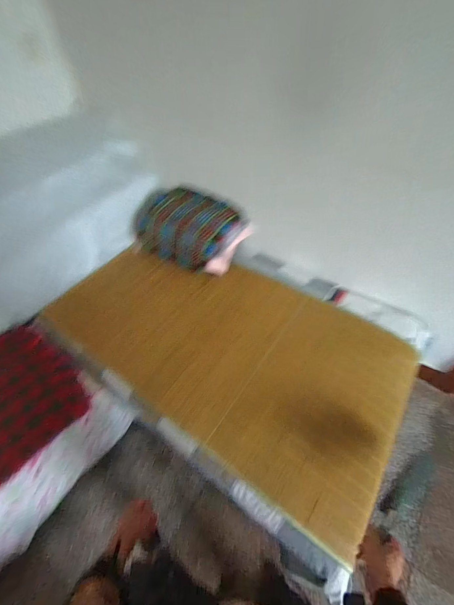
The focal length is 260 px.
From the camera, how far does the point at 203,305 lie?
1225 millimetres

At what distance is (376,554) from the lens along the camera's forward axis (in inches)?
18.88

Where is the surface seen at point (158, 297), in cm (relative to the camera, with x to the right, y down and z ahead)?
(-32.9, -2.6, 124.8)

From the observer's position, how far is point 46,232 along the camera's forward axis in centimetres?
126.1

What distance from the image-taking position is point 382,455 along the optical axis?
829mm

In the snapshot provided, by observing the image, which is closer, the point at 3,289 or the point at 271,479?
the point at 271,479

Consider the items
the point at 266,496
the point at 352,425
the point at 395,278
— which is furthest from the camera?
the point at 395,278

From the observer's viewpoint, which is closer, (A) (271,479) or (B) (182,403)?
(A) (271,479)

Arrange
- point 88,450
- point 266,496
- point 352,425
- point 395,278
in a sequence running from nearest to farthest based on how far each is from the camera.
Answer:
1. point 266,496
2. point 352,425
3. point 88,450
4. point 395,278

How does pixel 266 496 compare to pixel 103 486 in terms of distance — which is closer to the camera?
pixel 266 496

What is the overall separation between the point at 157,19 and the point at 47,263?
1188mm

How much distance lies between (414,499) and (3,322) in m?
1.883

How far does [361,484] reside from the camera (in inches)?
30.37

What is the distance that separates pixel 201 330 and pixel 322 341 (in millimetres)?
509

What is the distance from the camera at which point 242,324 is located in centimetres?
115.0

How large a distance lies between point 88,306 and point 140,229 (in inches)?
19.46

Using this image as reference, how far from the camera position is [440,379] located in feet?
4.091

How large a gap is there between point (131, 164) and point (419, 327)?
1.617m

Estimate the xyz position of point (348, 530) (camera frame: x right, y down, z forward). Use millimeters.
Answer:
(328, 614, 703)

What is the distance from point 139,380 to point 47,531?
72.7cm

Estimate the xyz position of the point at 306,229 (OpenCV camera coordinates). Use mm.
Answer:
(412, -378, 1344)

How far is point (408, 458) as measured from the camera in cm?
111.3

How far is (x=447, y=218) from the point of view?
42.26 inches
